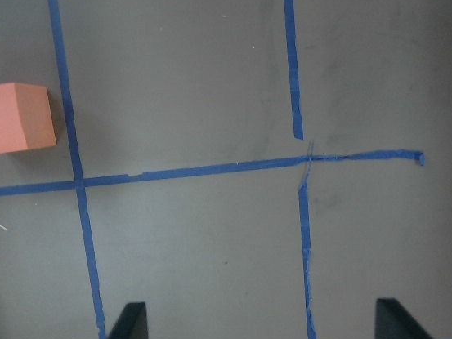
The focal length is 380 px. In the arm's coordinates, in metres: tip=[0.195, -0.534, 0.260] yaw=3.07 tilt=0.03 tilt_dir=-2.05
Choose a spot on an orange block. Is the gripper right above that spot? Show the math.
Orange block: pixel (10, 119)
Where the gripper would land: (240, 207)
Offset right in the image ≈ -0.211 m
Offset up in the image ≈ 0.098 m
Image right, in the arm's axes = (cos(yaw), sin(yaw)) = (cos(3.07), sin(3.07)) = (-0.997, 0.072)
Image up, in the arm's axes = (-sin(yaw), cos(yaw)) = (-0.072, -0.997)
Move = offset right × image right + offset up × image up = -0.211 × (-0.997, 0.072) + 0.098 × (-0.072, -0.997) = (0.203, -0.113) m
Goal = tip + move = (0.195, -0.534) + (0.203, -0.113) = (0.398, -0.647) m
Distance to move = √(0.203² + (-0.113)²) = 0.232 m
Lined up (within 0.02 m)? 0.232 ≥ 0.02, so no
